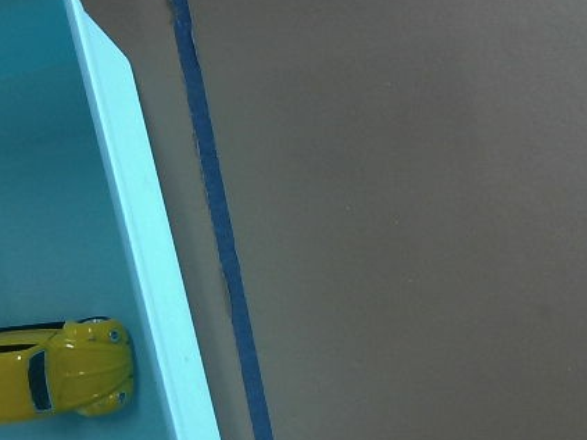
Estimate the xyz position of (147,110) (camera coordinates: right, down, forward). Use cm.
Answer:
(-7.8, -5.9, 34.2)

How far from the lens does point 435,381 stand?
1.147 feet

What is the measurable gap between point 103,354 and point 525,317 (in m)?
0.224

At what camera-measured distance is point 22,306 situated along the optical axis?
354 mm

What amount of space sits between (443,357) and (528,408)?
0.177 feet

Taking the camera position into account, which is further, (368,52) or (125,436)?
(125,436)

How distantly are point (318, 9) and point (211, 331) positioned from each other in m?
0.182

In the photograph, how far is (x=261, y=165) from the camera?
34.3cm

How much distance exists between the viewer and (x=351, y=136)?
13.39 inches

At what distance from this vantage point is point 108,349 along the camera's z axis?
13.25 inches

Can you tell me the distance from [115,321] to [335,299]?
11.8cm

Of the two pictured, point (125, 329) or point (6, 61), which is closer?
point (6, 61)

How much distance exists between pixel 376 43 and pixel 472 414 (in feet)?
0.676

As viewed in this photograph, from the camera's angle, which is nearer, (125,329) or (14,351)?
(14,351)

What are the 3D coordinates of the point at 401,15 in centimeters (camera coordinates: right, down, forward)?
(5.7, -10.7, 33.4)

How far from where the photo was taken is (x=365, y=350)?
0.349m

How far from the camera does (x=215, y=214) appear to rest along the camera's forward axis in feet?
1.135

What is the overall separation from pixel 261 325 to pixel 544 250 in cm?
15.7

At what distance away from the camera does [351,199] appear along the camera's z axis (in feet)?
1.125

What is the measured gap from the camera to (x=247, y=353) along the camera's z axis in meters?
0.352

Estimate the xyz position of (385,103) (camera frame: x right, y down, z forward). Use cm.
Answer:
(4.9, -6.2, 33.8)
